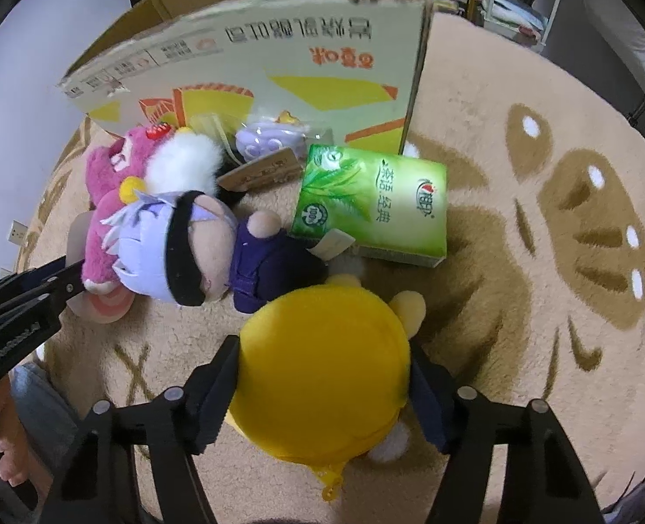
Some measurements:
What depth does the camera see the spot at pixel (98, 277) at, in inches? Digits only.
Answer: 4.5
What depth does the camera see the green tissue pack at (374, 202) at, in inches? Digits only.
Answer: 4.8
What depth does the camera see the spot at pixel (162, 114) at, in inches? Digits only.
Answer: 5.2
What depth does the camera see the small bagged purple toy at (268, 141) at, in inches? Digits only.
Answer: 5.3
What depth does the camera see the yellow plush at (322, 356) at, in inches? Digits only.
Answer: 3.8
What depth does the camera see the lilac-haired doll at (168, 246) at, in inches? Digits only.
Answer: 3.8
